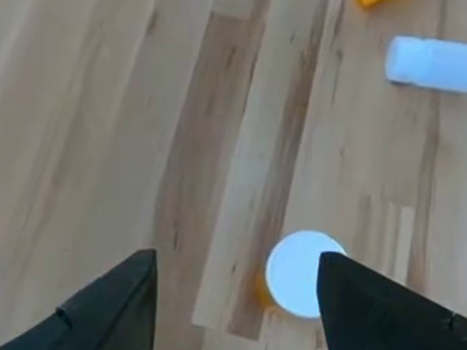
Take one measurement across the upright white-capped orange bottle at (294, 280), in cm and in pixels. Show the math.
Actual size ≈ 4.6 cm
Opposite edges: (282, 310), (316, 230)
Size in the image = √((316 - 282)² + (310 - 230)²) = 87 px
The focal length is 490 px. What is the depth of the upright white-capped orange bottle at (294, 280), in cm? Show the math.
Depth = focal length · actual size / size in the image = 490 · 4.6 / 87 = 25.9 cm
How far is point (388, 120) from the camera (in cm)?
35.6
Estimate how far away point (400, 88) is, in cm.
36.4
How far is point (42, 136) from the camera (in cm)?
33.8
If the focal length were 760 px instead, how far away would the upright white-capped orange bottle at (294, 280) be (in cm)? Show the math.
Depth = focal length · actual size / size in the image = 760 · 4.6 / 87 = 40.2 cm
